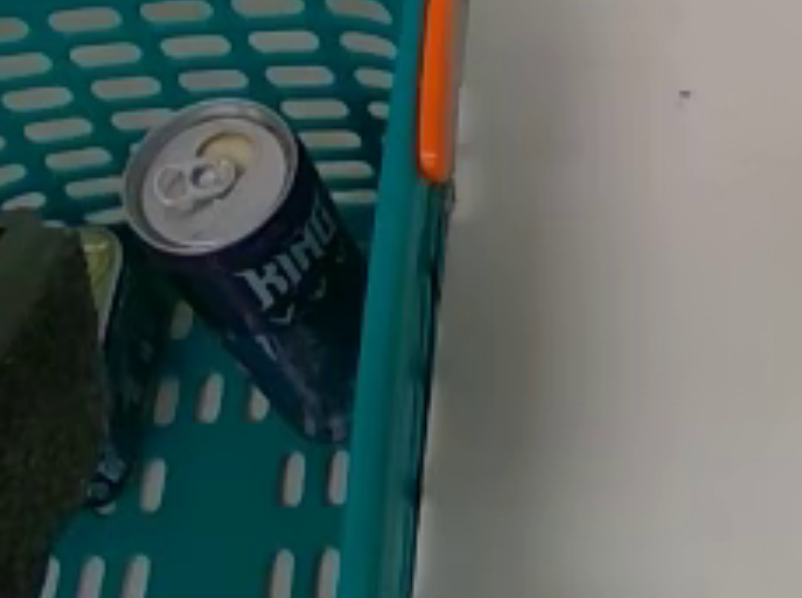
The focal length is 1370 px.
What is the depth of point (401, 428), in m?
0.319
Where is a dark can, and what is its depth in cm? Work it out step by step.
Position in the image: (229, 211)
Endpoints: (207, 318), (335, 215)
Size in pixels = sqrt((335 - 207)**2 + (318 - 215)**2) = 164 px
True size ~ 5.0 cm
Distance = focal length * true size / size in pixels = 1370 * 5.0 / 164 = 41.8 cm
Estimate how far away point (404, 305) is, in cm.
32.3
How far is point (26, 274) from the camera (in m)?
0.107
